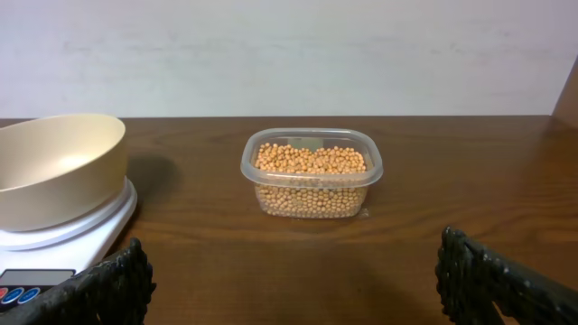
if the hand moves 20 centimeters straight ahead, does it still fall short of the white scale seen at 63,244
True or false?
false
gripper to the white scale seen at 63,244: go left or go right?
left
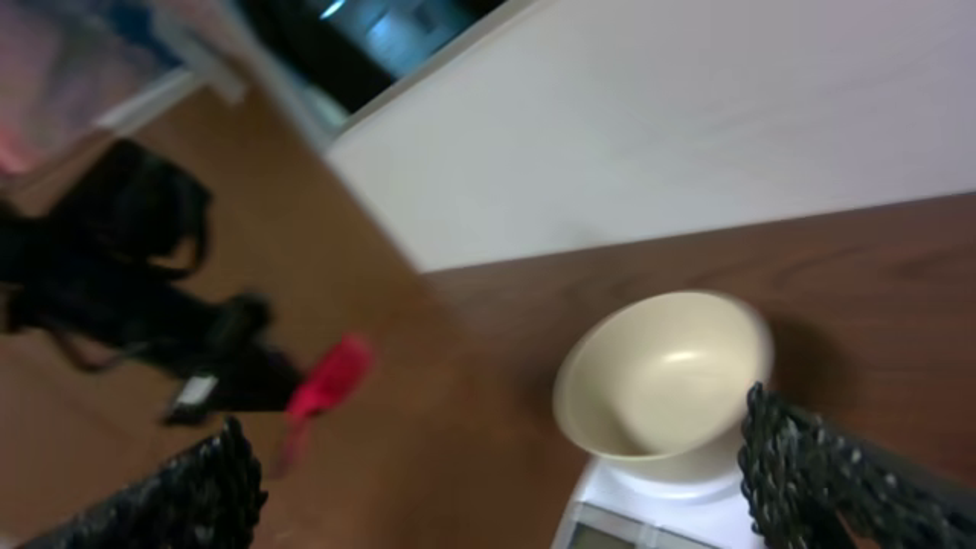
if the hand moves 9.1 centimeters straight ahead, does it still fall short of the red scoop seen at 328,388
True or false?
true
gripper to the bowl seen at 664,374: go left or go right?
right
